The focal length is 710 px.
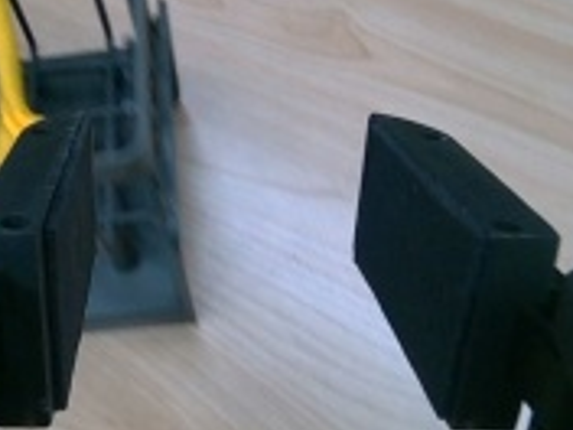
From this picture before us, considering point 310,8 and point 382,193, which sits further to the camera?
point 310,8

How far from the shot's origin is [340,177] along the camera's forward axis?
26.3 cm

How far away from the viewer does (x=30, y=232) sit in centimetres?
7.0

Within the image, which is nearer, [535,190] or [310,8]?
[535,190]

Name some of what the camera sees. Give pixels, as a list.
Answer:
- dark grey wire basket (112, 102)

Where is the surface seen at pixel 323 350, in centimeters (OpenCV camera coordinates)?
(1.1, 4.2, 23.4)

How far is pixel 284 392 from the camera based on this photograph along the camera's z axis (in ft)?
0.75

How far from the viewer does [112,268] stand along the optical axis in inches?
8.89

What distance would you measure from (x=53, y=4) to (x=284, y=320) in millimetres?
178

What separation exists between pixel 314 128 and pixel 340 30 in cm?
5.1

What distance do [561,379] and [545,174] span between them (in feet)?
0.66

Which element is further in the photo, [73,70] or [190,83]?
[190,83]

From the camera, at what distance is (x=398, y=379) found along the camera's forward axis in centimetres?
23.1

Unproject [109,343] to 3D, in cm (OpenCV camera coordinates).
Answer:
(-5.9, 4.3, 23.3)

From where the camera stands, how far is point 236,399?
0.745ft

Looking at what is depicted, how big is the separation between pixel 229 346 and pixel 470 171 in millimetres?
156

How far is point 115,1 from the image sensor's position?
30.4cm

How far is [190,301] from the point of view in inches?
8.78
